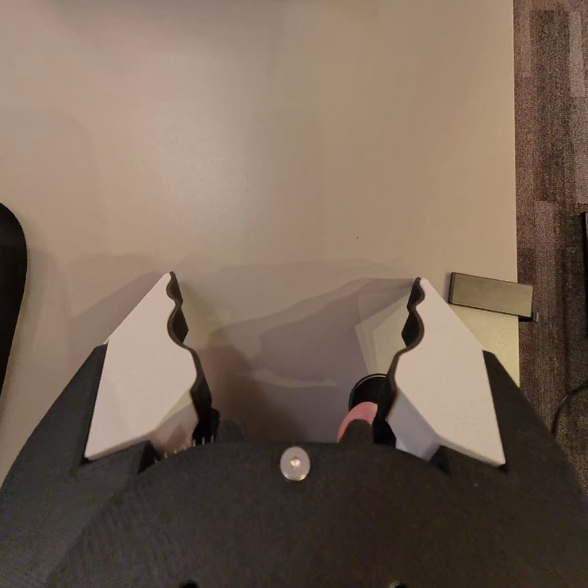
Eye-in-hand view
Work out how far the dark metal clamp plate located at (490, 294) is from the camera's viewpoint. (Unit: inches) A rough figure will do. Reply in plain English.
Relative to the camera, the dark metal clamp plate located at (490, 294) sits at a depth of 6 in.
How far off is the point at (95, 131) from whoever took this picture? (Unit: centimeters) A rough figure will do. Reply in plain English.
The estimated depth of the point at (95, 131) from the camera is 16 cm.
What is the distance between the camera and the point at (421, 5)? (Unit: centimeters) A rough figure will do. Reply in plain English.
From where the picture was taken, the point at (421, 5) is about 17 cm away.
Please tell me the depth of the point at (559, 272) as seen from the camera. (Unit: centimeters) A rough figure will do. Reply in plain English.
Along the camera's viewing axis, the point at (559, 272) is 111 cm out.
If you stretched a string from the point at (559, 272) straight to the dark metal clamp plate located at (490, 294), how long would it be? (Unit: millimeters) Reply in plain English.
The vector from the point at (559, 272) to the dark metal clamp plate located at (490, 294) has a length of 1452 mm.
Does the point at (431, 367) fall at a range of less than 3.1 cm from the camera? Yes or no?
No.
